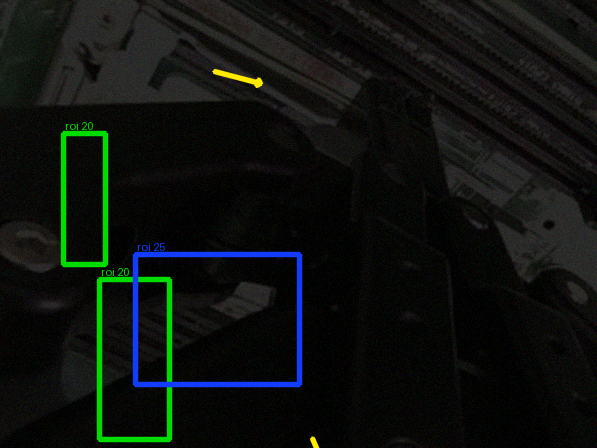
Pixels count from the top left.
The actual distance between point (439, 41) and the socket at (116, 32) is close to 0.07 meters.
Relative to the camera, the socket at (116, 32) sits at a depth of 0.16 meters.
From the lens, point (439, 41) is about 0.16 meters away.
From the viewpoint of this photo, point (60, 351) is 0.08 meters away.
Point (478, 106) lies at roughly 0.16 meters from the camera.
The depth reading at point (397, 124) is 0.15 meters.
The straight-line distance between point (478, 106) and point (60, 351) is 0.12 meters.
